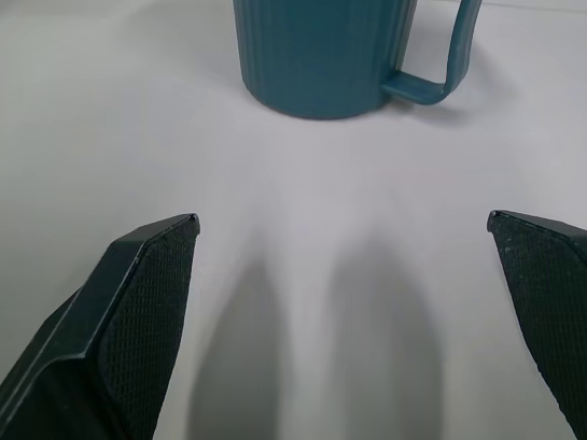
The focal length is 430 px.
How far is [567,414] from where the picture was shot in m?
0.07

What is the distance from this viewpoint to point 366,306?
0.12 m

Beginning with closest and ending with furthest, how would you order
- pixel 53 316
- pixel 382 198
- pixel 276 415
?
pixel 53 316, pixel 276 415, pixel 382 198

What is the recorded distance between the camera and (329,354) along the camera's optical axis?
0.383 feet

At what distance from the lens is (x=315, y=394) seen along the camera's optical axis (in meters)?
0.11

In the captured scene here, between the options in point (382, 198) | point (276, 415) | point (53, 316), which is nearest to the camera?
point (53, 316)

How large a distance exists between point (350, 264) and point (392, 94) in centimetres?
7.9

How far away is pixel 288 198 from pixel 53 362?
0.343ft

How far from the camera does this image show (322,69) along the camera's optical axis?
159mm

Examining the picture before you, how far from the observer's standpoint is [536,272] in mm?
81

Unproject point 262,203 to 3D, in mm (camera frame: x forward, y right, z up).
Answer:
(150, -11, 6)

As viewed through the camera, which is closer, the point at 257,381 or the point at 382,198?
the point at 257,381

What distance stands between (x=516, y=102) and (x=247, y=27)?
0.406ft

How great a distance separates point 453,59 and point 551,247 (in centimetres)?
10.1

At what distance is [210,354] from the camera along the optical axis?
0.12 metres

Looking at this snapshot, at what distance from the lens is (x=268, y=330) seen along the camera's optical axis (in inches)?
4.74

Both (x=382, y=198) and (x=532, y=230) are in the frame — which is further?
(x=382, y=198)

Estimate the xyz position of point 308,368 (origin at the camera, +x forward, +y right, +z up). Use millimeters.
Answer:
(114, 4, -40)

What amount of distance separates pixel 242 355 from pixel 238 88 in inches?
5.03

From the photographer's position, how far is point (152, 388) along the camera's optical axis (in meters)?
0.07

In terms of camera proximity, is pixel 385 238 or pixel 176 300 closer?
pixel 176 300

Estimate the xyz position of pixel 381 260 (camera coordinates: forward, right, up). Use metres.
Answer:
(0.135, 0.028, -0.013)
